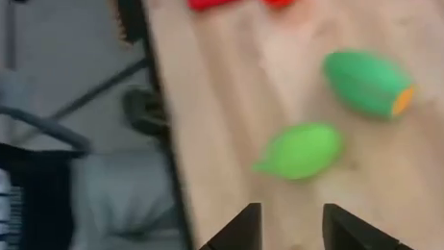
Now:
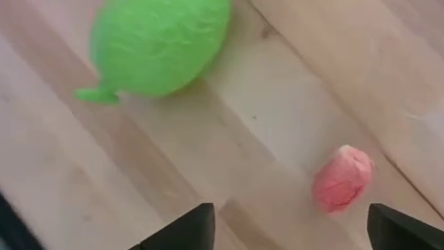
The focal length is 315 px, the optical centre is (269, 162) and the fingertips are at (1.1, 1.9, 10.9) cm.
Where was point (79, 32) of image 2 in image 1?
[263, 136]
